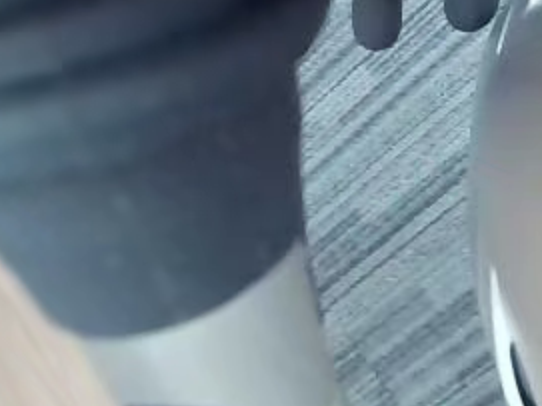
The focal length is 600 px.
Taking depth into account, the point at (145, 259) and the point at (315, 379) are 3.0 centimeters apart.
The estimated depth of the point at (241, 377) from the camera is 7.0 centimeters.
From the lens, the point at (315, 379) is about 7.6 centimeters away.
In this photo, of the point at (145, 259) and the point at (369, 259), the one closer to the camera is the point at (145, 259).
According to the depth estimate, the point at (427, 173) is 60.0 centimeters from the camera.
